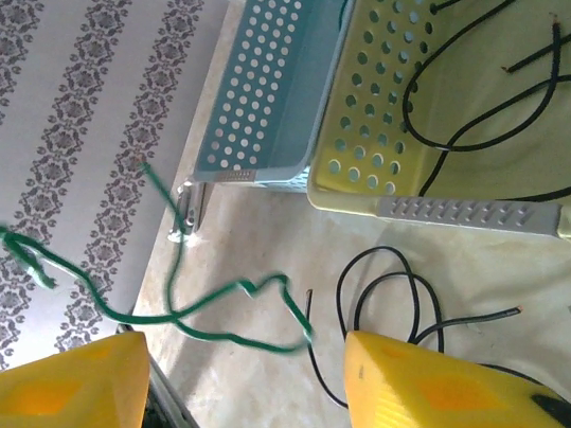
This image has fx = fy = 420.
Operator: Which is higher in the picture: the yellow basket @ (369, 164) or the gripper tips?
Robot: the yellow basket @ (369, 164)
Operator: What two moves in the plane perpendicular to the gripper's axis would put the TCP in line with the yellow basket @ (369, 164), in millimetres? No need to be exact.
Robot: right by 82 and down by 28
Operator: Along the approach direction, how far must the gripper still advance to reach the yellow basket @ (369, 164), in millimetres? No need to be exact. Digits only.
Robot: 184
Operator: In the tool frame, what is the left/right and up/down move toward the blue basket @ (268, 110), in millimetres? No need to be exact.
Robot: right by 29 and down by 47
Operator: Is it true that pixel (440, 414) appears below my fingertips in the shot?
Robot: yes
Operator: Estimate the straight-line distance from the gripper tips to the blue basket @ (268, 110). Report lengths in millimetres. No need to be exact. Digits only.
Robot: 401
